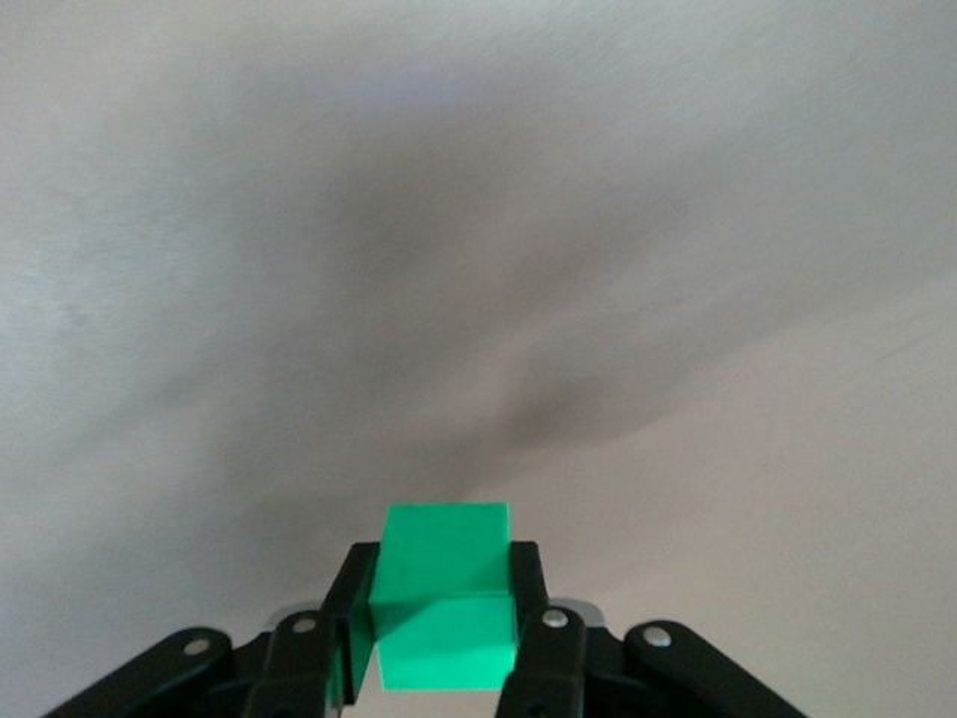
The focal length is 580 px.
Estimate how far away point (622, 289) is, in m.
0.193
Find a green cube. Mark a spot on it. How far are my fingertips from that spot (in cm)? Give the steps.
Where the fingertips would meet: at (444, 572), depth ≈ 16.4 cm
Green cube: at (443, 594), depth ≈ 13.7 cm
Ahead = object depth - fingertip depth = 13.7 - 16.4 = -2.7 cm
Right of the fingertips ≈ 0.2 cm
Down from the fingertips ≈ -0.5 cm
Distance = sqrt(ahead^2 + right^2 + down^2) = sqrt((-2.7)^2 + 0.2^2 + (-0.5)^2) = 2.8 cm
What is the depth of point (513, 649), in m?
0.140
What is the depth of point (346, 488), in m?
0.230
